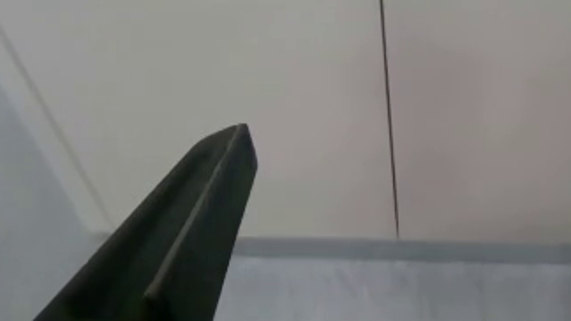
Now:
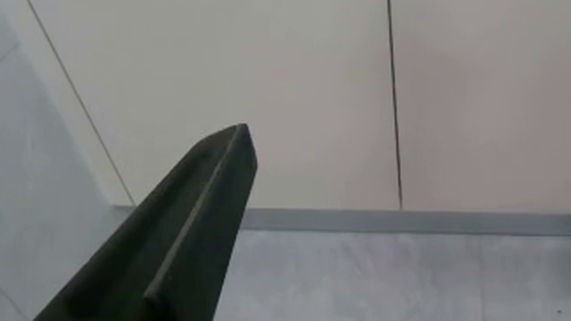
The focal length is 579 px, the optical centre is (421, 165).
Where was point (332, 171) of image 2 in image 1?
[325, 200]
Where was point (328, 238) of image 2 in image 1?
[323, 265]
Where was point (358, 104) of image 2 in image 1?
[352, 132]
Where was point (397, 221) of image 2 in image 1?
[393, 250]
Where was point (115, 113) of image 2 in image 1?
[94, 140]
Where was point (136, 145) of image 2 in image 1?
[118, 172]
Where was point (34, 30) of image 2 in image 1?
[5, 55]
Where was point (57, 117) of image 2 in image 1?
[33, 144]
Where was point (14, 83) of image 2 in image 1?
out of view
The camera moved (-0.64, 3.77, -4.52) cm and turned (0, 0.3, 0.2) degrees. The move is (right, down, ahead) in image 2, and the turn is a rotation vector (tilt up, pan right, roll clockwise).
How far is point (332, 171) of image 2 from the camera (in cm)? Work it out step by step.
Match in image 1: (325, 200)
Lens distortion: small
Corrected for the turn = (325, 200) rotated by (0, -0.3, -0.2) degrees = (322, 200)
Disparity in y = 200 − 171 = 29 px
Pixels from centre = 200 − 165 = 35 px
Depth = (focal length × move down − pixels from centre × move ahead) / disparity = (579 × 3.77 − 35 × (-4.52)) / 29 = (2182.83 − (-158.2)) / 29 = 2341.03 / 29 = 80.7 cm
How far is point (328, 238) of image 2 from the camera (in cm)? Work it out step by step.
Match in image 1: (323, 265)
Lens distortion: small
Corrected for the turn = (323, 265) rotated by (0, -0.3, -0.2) degrees = (320, 265)
Disparity in y = 265 − 238 = 27 px
Pixels from centre = 265 − 165 = 100 px
Depth = (focal length × move down − pixels from centre × move ahead) / disparity = (579 × 3.77 − 100 × (-4.52)) / 27 = (2182.83 − (-452)) / 27 = 2634.83 / 27 = 97.6 cm
